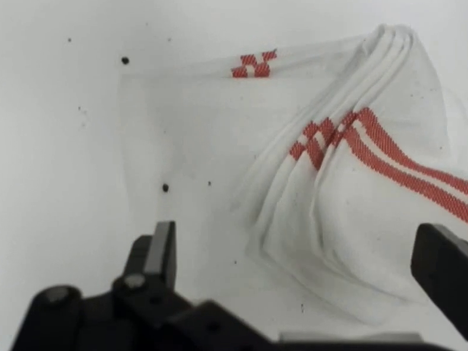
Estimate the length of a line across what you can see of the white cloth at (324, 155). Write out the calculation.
True size ≈ 15.1 cm
Edges: (249, 233), (425, 51)
Apparent size = √((425 − 249)² + (233 − 51)²) = 253 px
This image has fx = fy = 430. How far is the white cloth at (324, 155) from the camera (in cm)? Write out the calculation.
Distance = focal length × true size / apparent size = 430 × 15.1 / 253 = 25.7 cm
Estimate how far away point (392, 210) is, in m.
0.27
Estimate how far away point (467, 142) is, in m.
0.29
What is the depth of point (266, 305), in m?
0.31
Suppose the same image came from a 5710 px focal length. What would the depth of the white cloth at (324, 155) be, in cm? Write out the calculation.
Distance = focal length × true size / apparent size = 5710 × 15.1 / 253 = 340.8 cm
